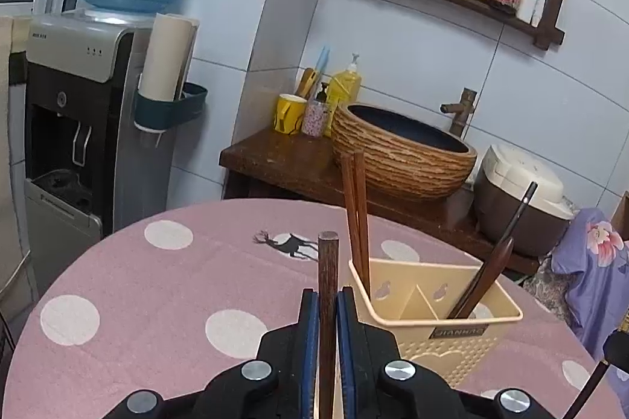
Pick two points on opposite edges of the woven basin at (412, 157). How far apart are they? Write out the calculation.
Real size ≈ 33.7 cm
Opposite edges: (331, 128), (464, 180)
Apparent size = √((464 − 331)² + (180 − 128)²) = 143 px
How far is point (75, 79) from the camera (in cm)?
58.5
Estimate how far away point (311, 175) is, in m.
0.829
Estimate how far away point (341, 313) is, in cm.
10.8
